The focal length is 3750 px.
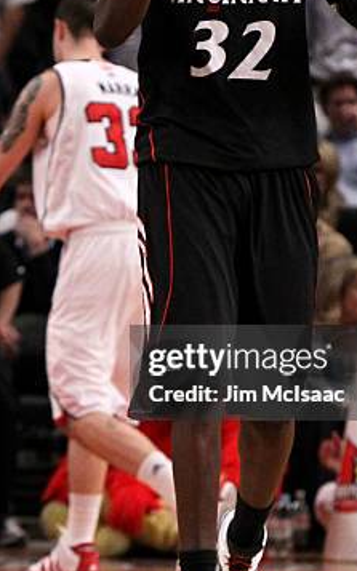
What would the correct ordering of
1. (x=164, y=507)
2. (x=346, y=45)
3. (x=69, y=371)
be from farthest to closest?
(x=346, y=45) > (x=164, y=507) > (x=69, y=371)

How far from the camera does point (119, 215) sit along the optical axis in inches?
584

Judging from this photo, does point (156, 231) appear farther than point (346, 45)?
No

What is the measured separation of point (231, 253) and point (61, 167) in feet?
15.9

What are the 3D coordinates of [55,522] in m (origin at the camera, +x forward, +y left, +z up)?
(17.78, 0.58, -1.12)

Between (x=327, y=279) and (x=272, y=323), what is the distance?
811cm

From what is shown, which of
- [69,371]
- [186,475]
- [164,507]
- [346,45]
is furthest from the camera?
[346,45]

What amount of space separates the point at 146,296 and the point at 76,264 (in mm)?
4793

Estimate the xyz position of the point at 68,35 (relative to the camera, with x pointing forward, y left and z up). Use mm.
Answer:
(15030, 444, 1003)

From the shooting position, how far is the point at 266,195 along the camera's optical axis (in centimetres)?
1002

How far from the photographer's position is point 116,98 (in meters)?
14.8

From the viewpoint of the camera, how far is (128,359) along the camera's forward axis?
15.2m

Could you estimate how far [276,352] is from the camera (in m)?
10.2

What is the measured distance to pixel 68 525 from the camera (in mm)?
14815

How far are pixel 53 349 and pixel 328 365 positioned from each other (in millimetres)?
1166

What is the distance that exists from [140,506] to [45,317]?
12.2ft

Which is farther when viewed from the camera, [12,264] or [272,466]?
[12,264]

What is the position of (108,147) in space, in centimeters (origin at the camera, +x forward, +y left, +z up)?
(1480, 28, 54)

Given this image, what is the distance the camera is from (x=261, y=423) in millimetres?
10241

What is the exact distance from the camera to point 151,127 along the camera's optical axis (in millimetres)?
10059

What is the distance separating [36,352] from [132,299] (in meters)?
5.57

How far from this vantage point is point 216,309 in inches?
384
